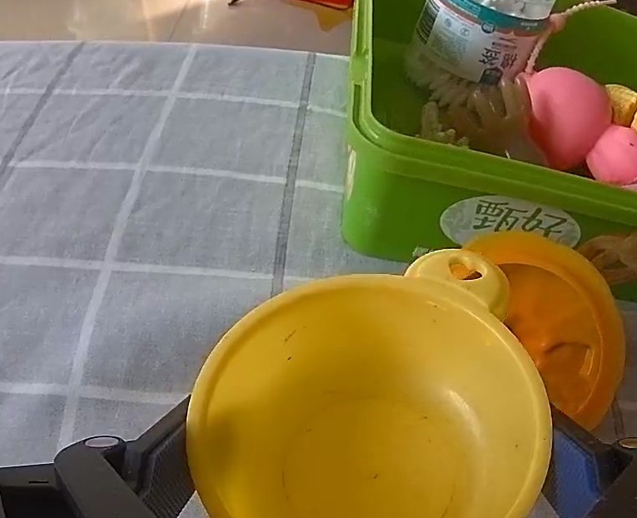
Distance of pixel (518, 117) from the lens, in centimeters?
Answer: 28.9 centimeters
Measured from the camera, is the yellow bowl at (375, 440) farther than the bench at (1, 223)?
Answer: No
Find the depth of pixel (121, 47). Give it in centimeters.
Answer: 34.7 centimeters
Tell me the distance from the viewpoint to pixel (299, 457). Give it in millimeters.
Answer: 137 millimeters
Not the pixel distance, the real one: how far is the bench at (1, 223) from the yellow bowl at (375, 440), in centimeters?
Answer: 20.0 centimeters
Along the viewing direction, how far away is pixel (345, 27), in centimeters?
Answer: 105.5 centimeters
